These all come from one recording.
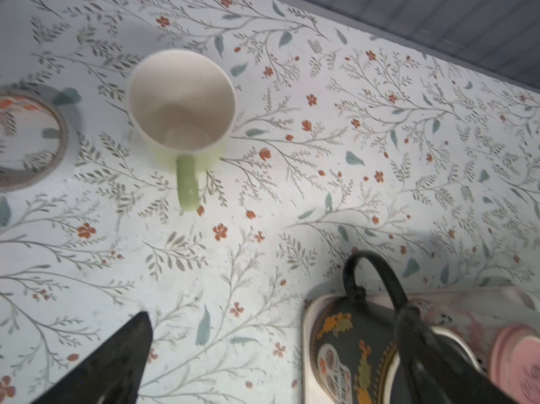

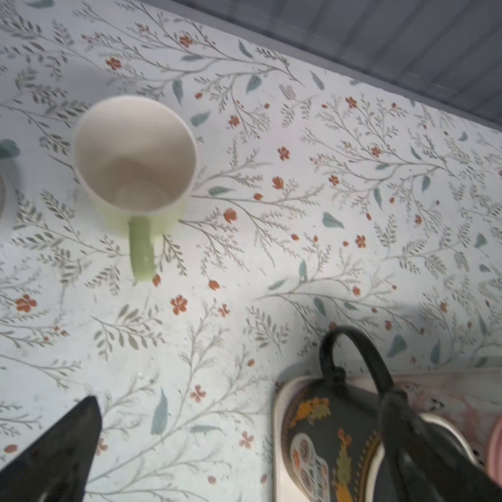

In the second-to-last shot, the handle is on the left.
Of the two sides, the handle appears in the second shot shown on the left.
